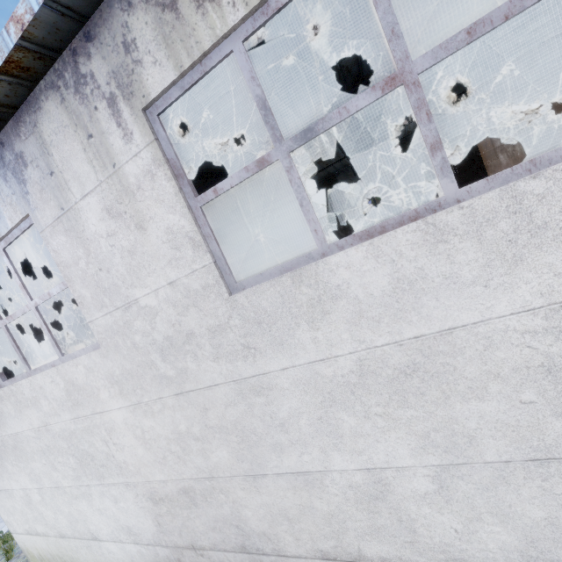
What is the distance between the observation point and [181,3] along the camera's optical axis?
8.03ft

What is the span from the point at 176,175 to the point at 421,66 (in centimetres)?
237

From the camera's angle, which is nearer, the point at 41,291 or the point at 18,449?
the point at 18,449

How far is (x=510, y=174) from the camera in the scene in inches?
80.0

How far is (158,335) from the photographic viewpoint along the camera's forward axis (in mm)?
3596

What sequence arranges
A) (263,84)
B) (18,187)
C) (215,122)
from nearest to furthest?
1. (18,187)
2. (263,84)
3. (215,122)

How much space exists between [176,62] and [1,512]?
1106 cm

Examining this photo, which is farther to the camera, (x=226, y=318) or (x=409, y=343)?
(x=226, y=318)

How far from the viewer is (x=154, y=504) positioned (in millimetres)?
4656

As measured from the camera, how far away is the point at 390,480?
9.77 ft

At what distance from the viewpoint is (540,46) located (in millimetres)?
7762

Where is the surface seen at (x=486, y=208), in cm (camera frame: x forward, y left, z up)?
(208, -152, 54)

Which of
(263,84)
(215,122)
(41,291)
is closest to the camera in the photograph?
(263,84)

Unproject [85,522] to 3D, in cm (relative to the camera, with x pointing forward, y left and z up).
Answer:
(569, 396, -488)

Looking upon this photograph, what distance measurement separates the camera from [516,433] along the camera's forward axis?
7.94 ft

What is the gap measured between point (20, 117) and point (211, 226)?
9.29ft

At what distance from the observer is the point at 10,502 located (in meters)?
6.79

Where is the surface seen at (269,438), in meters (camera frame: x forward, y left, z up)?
(3.41, 0.14, -1.91)

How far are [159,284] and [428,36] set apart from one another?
973 cm

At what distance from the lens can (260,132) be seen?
860 cm

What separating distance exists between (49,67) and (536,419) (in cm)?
587

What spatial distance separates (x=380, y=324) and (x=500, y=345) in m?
0.93

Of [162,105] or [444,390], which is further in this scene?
[162,105]
